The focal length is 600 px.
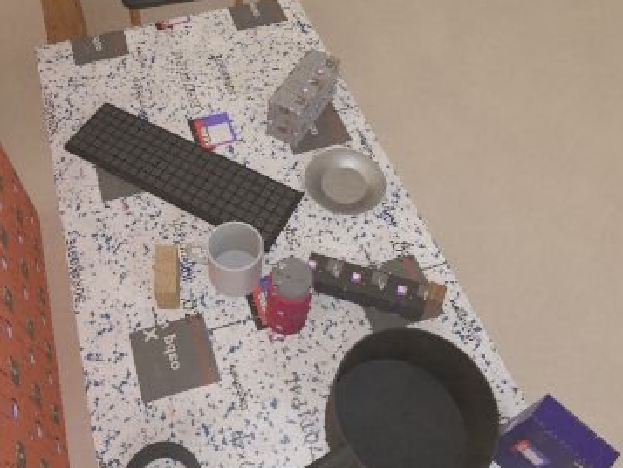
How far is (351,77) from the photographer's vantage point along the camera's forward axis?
208.6cm

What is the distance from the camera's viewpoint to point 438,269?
1010 millimetres

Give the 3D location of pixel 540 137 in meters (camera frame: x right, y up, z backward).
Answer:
(0.722, 0.318, -2.019)

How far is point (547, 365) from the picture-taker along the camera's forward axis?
1.63m

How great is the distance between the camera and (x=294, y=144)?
110.0cm

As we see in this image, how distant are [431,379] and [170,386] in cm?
37.5

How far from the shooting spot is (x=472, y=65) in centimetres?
216.4

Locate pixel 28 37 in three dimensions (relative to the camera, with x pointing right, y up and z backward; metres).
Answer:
(-1.054, 0.734, -2.057)

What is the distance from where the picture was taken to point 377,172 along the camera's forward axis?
107.9 centimetres

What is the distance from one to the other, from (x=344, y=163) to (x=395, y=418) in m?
0.44

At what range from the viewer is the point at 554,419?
0.73m

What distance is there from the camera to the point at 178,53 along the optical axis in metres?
1.21

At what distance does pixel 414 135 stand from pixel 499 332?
2.188 ft

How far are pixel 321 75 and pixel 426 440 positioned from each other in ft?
2.01

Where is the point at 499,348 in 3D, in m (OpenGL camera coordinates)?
(0.469, -0.282, -1.643)

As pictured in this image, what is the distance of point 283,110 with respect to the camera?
1.04m

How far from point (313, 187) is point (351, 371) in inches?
12.50
